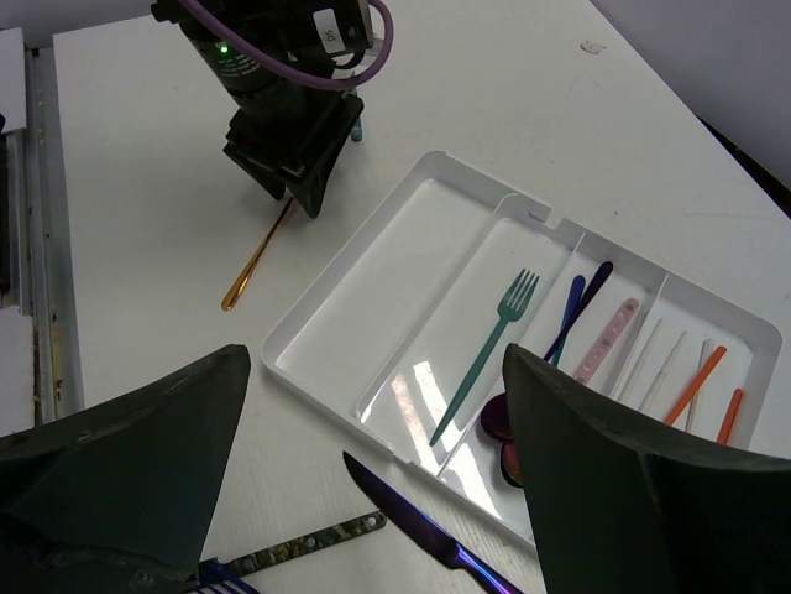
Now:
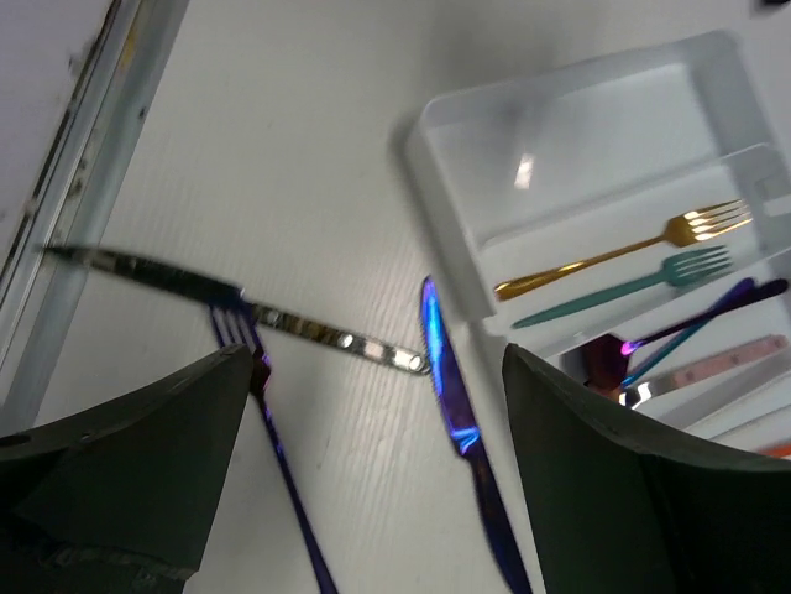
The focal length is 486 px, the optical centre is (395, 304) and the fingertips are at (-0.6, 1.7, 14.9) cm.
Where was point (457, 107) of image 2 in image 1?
[283, 331]
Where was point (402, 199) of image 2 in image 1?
[292, 411]
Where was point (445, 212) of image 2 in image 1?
[319, 404]
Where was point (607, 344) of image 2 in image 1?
[500, 402]
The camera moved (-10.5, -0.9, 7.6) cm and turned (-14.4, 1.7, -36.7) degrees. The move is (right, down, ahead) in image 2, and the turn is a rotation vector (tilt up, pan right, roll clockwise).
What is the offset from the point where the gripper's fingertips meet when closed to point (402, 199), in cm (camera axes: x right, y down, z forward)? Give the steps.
Same point in image 1: (292, 411)
Lens distortion: small
Without the rotation = (292, 411) rotated by (14.4, -1.7, 36.7) degrees = (273, 209)
Shift in x = 273 - 402 = -129 px
Pixels from centre = 273 - 395 = -122 px
Depth = (focal length * move right - pixels from centre * move ahead) / shift = (486 * (-10.5) - (-122) * 7.6) / (-129) = (-5103 - (-927.2)) / (-129) = -4175.8 / (-129) = 32.4 cm
Right of the camera = (x - centre x) * depth / focal length = (402 - 395) * 32.4 / 486 = 0.5 cm
Down from the camera = (y - centre y) * depth / focal length = (199 - 304) * 32.4 / 486 = -7.0 cm
Offset = (right, down, depth) - fingertips = (0.5, -7.0, 32.4) - (-0.6, 1.7, 14.9) = (1.1, -8.7, 17.5) cm
Between the fingers? no
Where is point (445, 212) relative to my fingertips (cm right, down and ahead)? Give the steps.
Same point in image 1: (319, 404)
Lens distortion: small
Without the rotation = (319, 404) rotated by (14.4, -1.7, 36.7) degrees = (299, 219)
Shift in x = 299 - 445 = -146 px
Pixels from centre = 299 - 395 = -96 px
Depth = (focal length * move right - pixels from centre * move ahead) / shift = (486 * (-10.5) - (-96) * 7.6) / (-146) = (-5103 - (-729.6)) / (-146) = -4373.4 / (-146) = 30.0 cm
Right of the camera = (x - centre x) * depth / focal length = (445 - 395) * 30.0 / 486 = 3.1 cm
Down from the camera = (y - centre y) * depth / focal length = (212 - 304) * 30.0 / 486 = -5.7 cm
Offset = (right, down, depth) - fingertips = (3.1, -5.7, 30.0) - (-0.6, 1.7, 14.9) = (3.7, -7.4, 15.1) cm
Between the fingers? no
